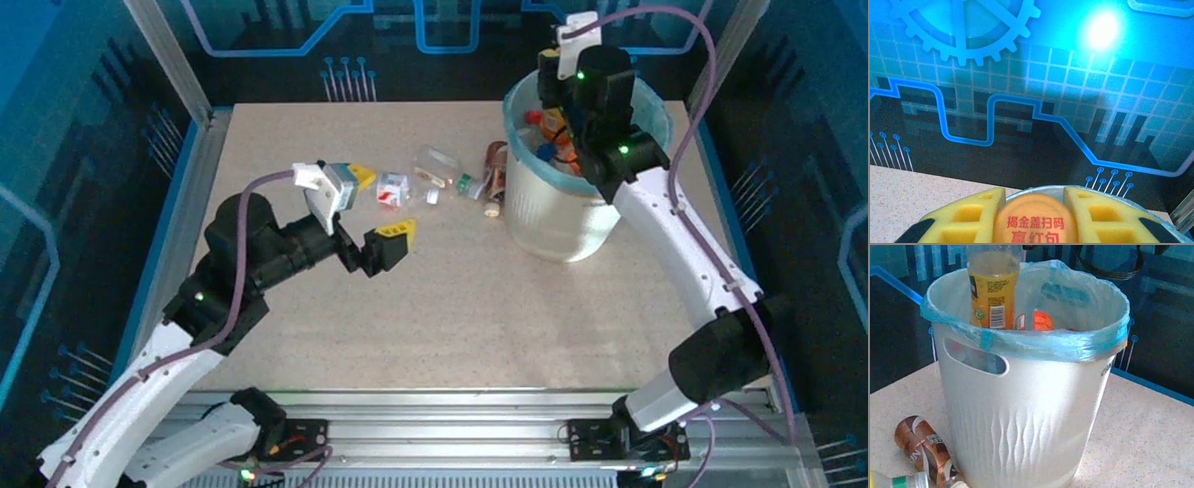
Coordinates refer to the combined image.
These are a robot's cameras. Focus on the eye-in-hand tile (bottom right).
estimated depth of the brown bottle @ (926, 452) = 53.1 centimeters
the orange-labelled bottle @ (992, 287) distance from the brown bottle @ (926, 452) = 30.0 centimeters
farther target (the blue bag @ (1090, 340), the point at (904, 466)) = the point at (904, 466)
